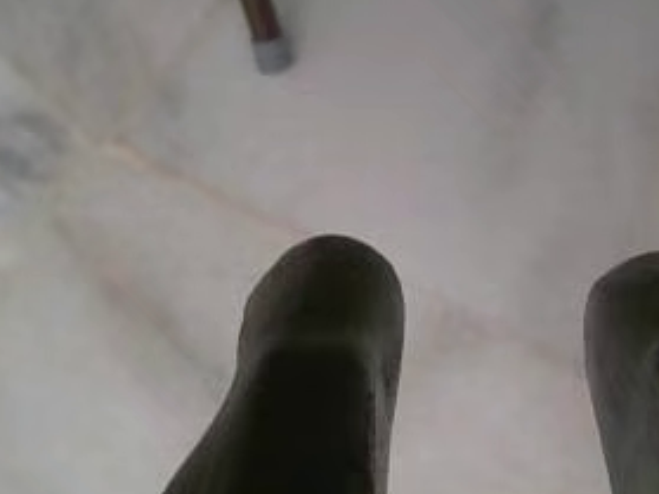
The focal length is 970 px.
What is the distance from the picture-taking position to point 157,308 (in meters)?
0.70

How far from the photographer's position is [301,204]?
67.4 centimetres

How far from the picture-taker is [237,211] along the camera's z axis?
0.69m

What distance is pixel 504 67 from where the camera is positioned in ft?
2.10

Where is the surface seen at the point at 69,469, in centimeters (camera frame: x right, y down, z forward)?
(-18.7, 16.2, 72.2)

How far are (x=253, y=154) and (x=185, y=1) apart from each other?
12.2 centimetres

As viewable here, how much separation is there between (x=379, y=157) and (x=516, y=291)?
130 mm

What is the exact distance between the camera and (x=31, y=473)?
28.71 inches

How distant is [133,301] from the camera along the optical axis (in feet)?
2.32

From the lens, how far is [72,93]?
720 mm

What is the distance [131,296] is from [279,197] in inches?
5.14

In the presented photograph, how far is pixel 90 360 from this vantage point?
28.17 inches

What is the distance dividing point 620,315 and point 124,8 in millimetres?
670

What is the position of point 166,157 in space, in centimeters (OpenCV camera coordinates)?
(-11.4, -6.3, 70.0)

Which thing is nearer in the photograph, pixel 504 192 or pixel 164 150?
pixel 504 192

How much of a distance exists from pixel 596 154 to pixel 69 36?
38.6 cm

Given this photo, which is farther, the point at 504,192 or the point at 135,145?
the point at 135,145

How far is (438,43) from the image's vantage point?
653 millimetres

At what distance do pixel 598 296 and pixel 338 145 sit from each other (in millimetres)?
578

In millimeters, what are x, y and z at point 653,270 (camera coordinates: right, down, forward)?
(32, 2, 92)
